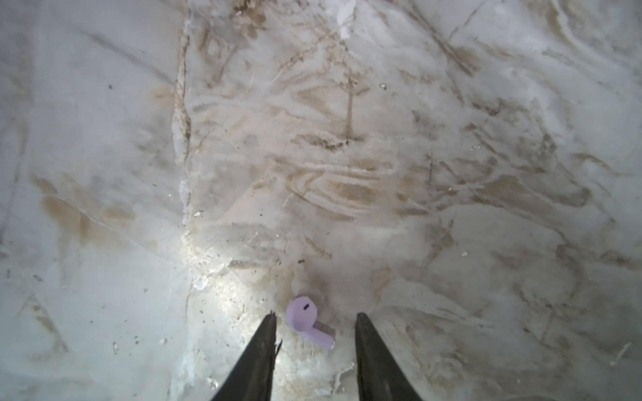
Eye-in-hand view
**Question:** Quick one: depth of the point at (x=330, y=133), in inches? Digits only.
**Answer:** 5.1

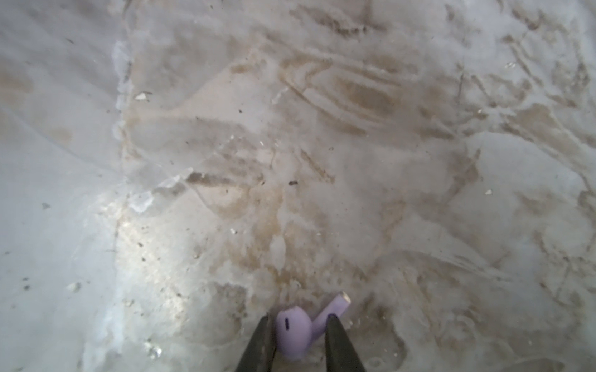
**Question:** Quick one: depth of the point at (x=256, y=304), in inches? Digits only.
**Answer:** 3.8

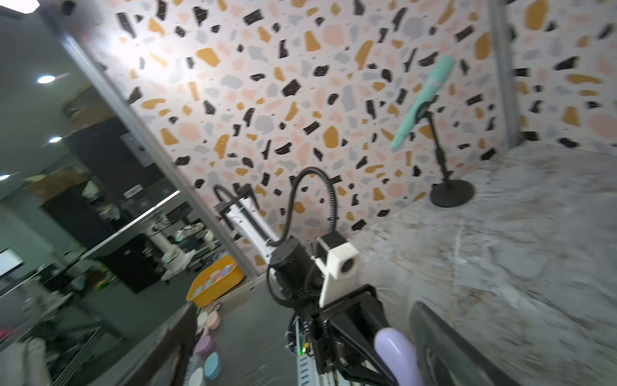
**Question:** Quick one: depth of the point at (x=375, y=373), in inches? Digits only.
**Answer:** 8.4

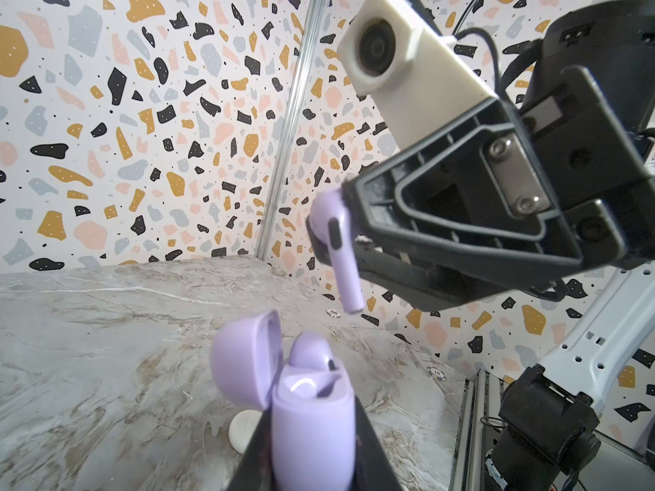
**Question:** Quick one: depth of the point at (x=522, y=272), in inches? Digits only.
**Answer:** 3.6

